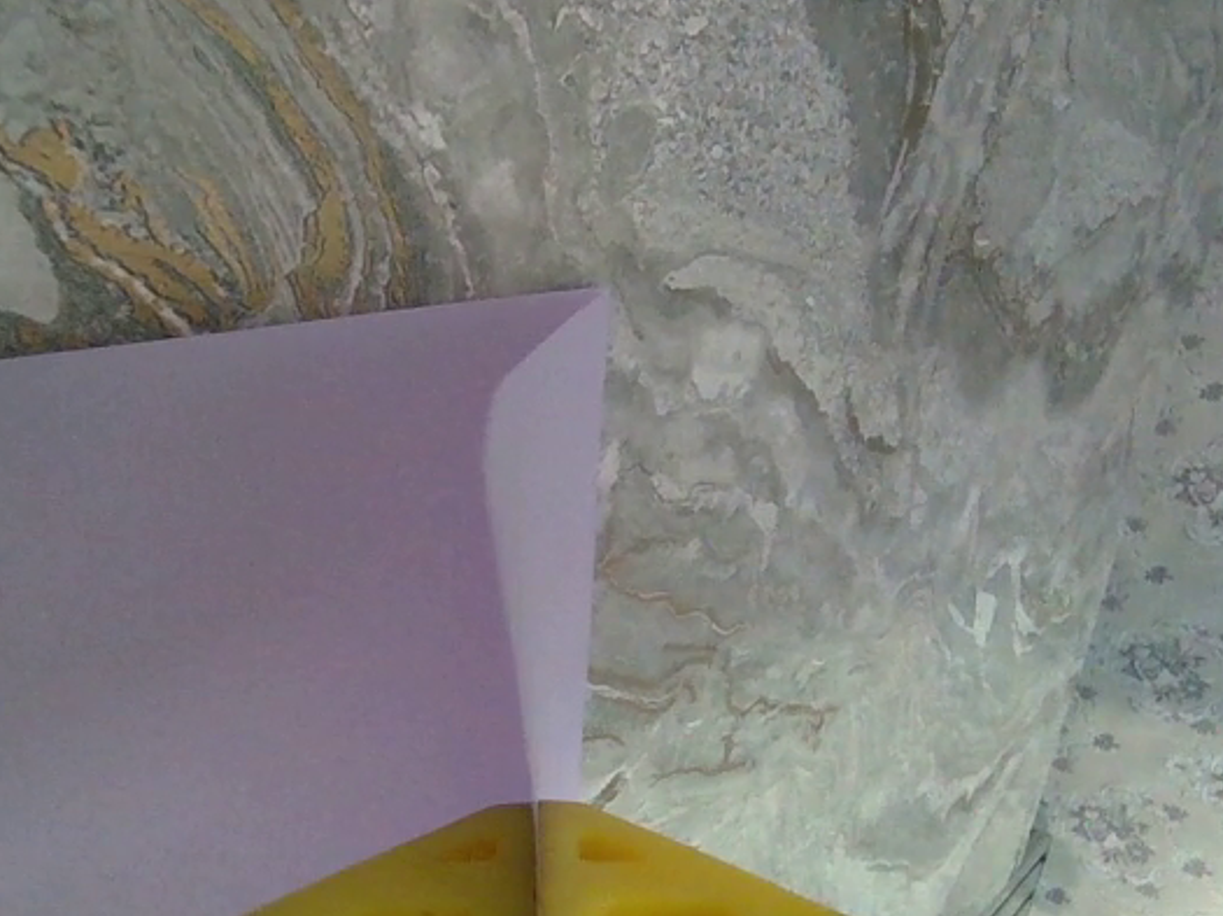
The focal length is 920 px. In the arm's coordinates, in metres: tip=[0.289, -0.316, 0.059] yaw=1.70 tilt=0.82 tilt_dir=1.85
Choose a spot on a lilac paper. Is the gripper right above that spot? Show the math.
Lilac paper: at (199, 579)
Where the gripper would land: (297, 705)
Gap right in the image ≈ -0.011 m
Gap up in the image ≈ 0.022 m
Image right, in the arm's axes = (cos(yaw), sin(yaw)) = (cos(1.70), sin(1.70)) = (-0.129, 0.992)
Image up, in the arm's axes = (-sin(yaw), cos(yaw)) = (-0.992, -0.129)
Move = gap right × image right + gap up × image up = -0.011 × (-0.129, 0.992) + 0.022 × (-0.992, -0.129) = (-0.020, -0.014) m
New position = tip + move = (0.289, -0.316) + (-0.020, -0.014) = (0.269, -0.330) m
Distance to move = √((-0.020)² + (-0.014)²) = 0.024 m
Lined up (within 0.02 m)? 0.024 ≥ 0.02, so no
